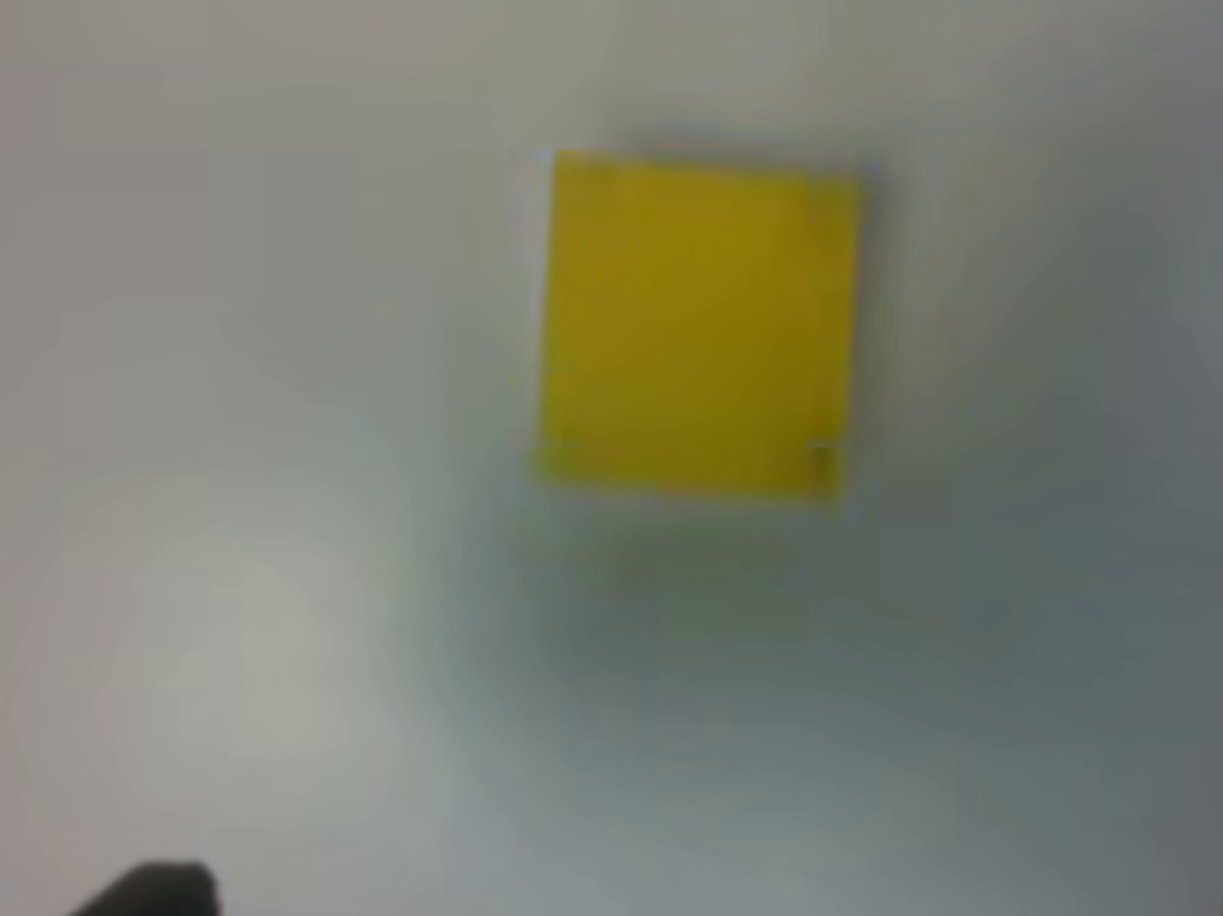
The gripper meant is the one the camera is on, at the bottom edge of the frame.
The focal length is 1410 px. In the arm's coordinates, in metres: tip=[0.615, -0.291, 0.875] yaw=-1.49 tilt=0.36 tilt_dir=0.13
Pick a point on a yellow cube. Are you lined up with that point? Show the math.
Yellow cube: at (704, 327)
Spot straight below the gripper: (666, 725)
Offset right in the picture ≈ 0.004 m
Offset up in the picture ≈ 0.058 m
Picture right, in the arm's axes = (cos(yaw), sin(yaw)) = (cos(-1.49), sin(-1.49)) = (0.081, -0.997)
Picture up, in the arm's axes = (-sin(yaw), cos(yaw)) = (0.997, 0.081)
Move = offset right × picture right + offset up × picture up = 0.004 × (0.081, -0.997) + 0.058 × (0.997, 0.081) = (0.058, 0.001) m
New position = tip + move = (0.615, -0.291) + (0.058, 0.001) = (0.673, -0.290) m
Distance to move = √(0.058² + 0.001²) = 0.058 m
Lined up (within 0.02 m)? 0.058 ≥ 0.02, so no
